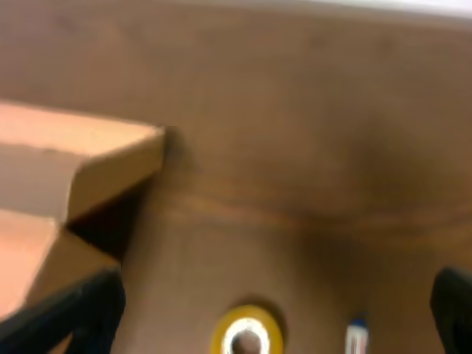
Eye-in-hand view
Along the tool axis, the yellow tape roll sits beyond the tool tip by 10 centimetres.
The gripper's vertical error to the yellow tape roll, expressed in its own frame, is 13 centimetres down.
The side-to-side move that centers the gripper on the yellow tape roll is 2 centimetres left.
